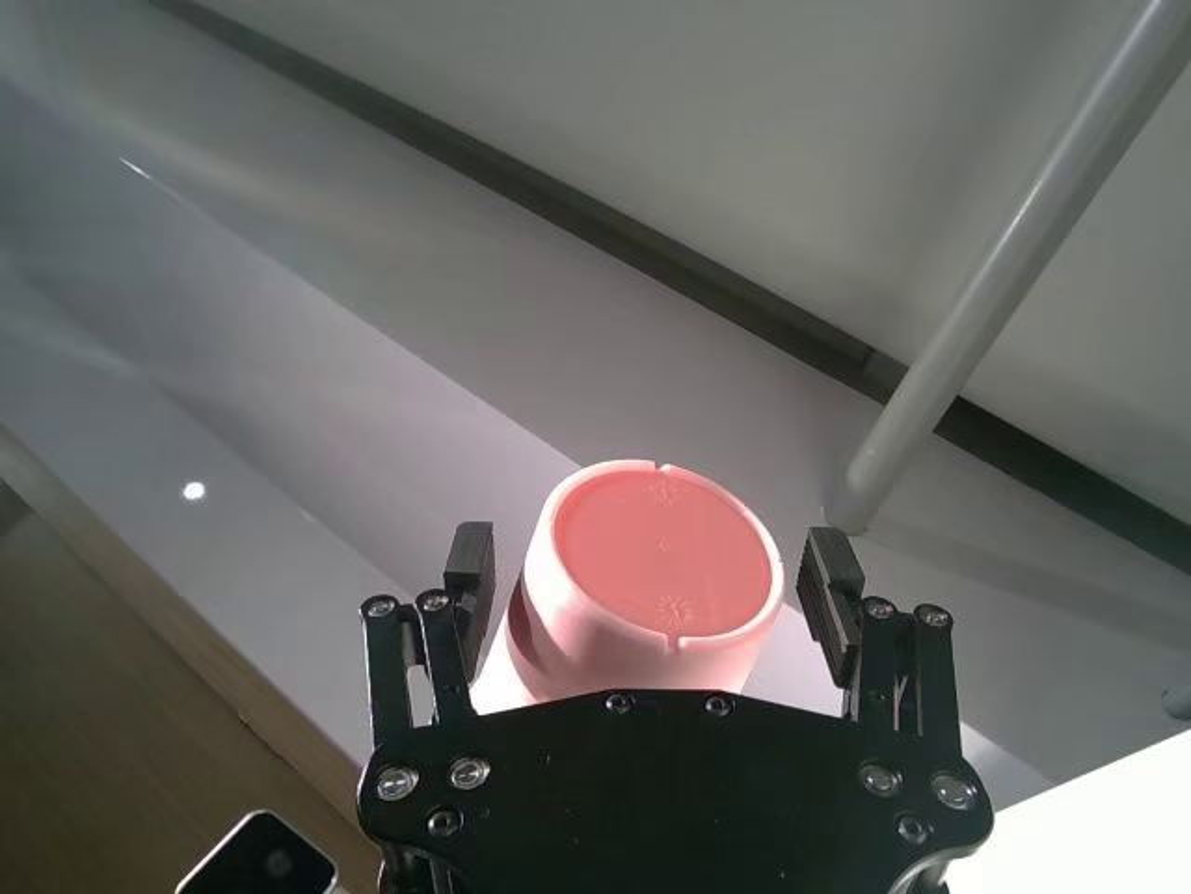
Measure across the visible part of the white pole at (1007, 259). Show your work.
Physical size ≈ 4.2 cm
Edge pixels: (991, 249), (1036, 279)
Size in the image = √((1036 − 991)² + (279 − 249)²) = 54 px
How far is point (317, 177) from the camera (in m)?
1.104
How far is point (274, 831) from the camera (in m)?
0.281
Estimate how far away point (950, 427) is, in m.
0.927
